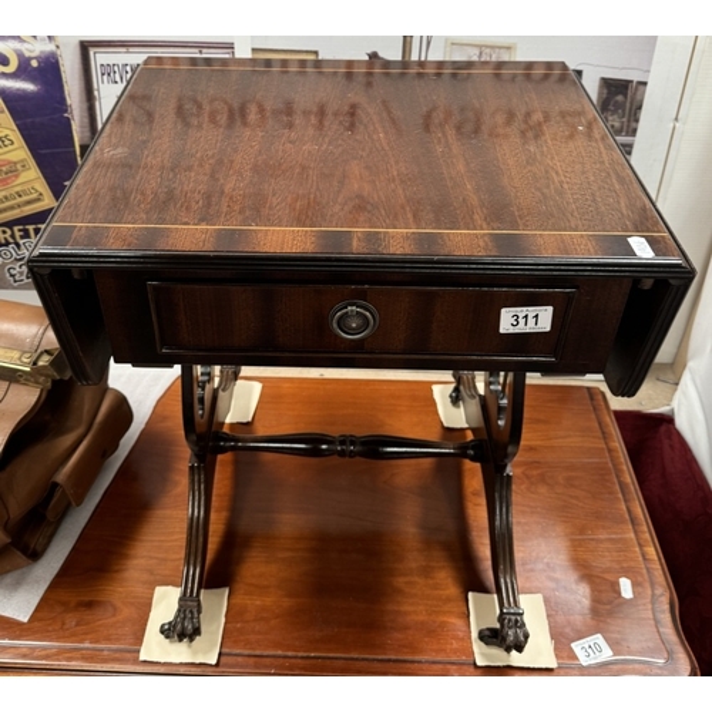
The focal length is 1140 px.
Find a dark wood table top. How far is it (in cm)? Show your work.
Position in the image: (362, 165)
Opposite edges: (89, 160), (635, 177)
Span in pixels = √((635 − 89)² + (177 − 160)²) = 546 px
True span ≈ 46.4 cm
Distance from the camera = focal length × true span ÷ span in pixels = 1140 × 46.4 ÷ 546 = 96.9 cm
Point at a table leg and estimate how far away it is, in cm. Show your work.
Position in the image: (499, 491)
Opposite edges: (493, 372), (510, 651)
Span in pixels = √((510 − 493)² + (651 − 372)²) = 280 px
True span ≈ 28.6 cm
Distance from the camera = focal length × true span ÷ span in pixels = 1140 × 28.6 ÷ 280 = 116.4 cm
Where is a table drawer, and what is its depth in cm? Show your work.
Position in the image: (353, 312)
Opposite edges: (153, 316), (563, 321)
Span in pixels = √((563 − 153)² + (321 − 316)²) = 410 px
True span ≈ 32.9 cm
Distance from the camera = focal length × true span ÷ span in pixels = 1140 × 32.9 ÷ 410 = 91.5 cm
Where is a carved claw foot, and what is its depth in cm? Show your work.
Position in the image: (507, 632)
Opposite edges: (482, 641), (526, 624)
Span in pixels = √((526 − 482)² + (641 − 624)²) = 47 px
True span ≈ 4.6 cm
Distance from the camera = focal length × true span ÷ span in pixels = 1140 × 4.6 ÷ 47 = 111.6 cm
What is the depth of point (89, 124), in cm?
141.8
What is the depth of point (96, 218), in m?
0.907
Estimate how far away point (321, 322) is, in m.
0.916
